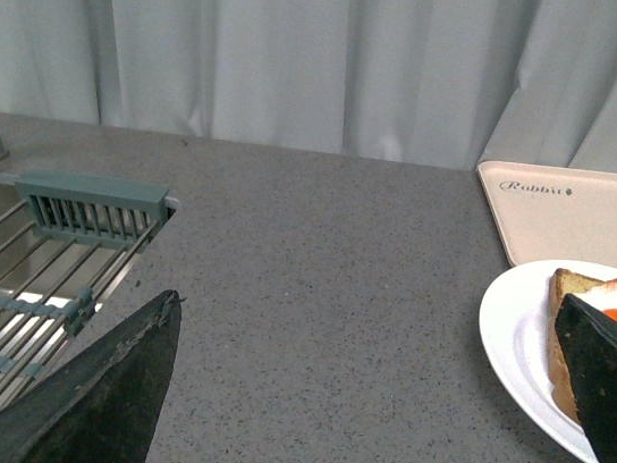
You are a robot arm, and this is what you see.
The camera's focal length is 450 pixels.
plate (x, y): (516, 336)
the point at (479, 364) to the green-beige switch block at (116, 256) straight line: not visible
more remote of the point at (461, 327) and the point at (606, 1): the point at (606, 1)
measured distance the point at (400, 215) to the point at (498, 157): 21.0cm
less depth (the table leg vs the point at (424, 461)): not in view
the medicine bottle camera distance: can't see any medicine bottle
